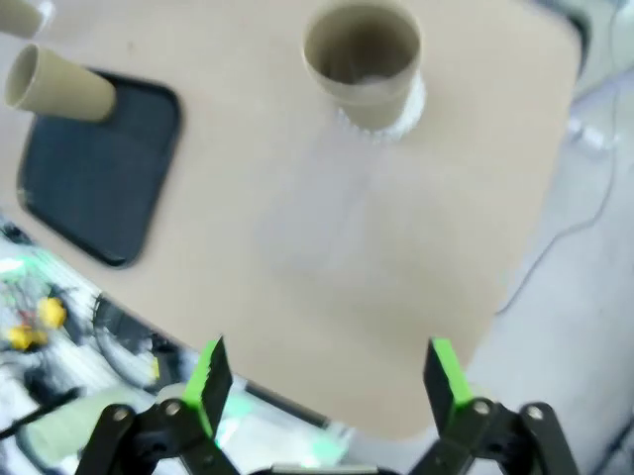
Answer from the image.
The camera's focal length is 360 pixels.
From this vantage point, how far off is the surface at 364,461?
The surface at 364,461 sits about 51.6 inches away.
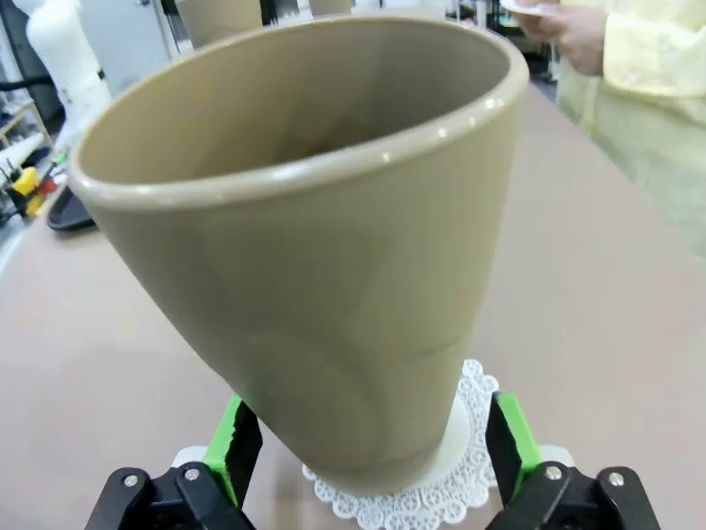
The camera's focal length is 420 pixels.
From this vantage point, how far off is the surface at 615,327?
The surface at 615,327 sits about 7.8 inches away.
